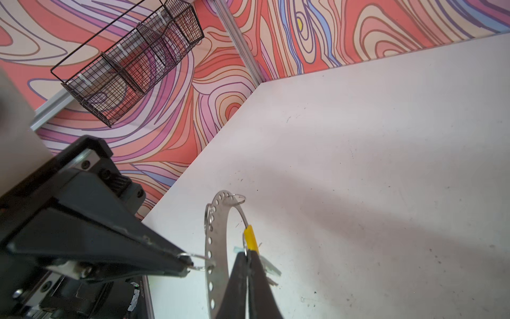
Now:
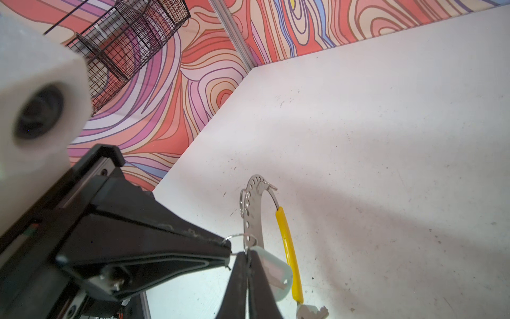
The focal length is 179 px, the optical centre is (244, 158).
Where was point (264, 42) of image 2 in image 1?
[272, 60]
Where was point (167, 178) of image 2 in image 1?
[175, 187]
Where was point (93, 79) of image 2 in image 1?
[113, 93]
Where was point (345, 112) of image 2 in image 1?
[349, 129]
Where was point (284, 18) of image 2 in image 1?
[292, 38]
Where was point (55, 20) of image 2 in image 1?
[83, 40]
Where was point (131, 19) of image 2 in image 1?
[150, 38]
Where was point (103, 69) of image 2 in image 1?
[123, 84]
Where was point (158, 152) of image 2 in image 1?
[168, 161]
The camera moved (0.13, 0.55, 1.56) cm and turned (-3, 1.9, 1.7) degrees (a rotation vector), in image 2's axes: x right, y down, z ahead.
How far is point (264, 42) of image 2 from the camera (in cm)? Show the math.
Same point in image 1: (272, 60)
Lens distortion: small, but non-square pixels can throw off triangulation
Depth ≈ 67.9 cm
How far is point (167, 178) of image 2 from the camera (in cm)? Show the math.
Same point in image 1: (175, 187)
Lens distortion: small
Without the rotation = (175, 187) rotated by (3, -1.9, -1.7) degrees = (169, 180)
Disparity in x = 169 - 167 = 2 px, too small to triangulate
Depth ≈ 59.5 cm
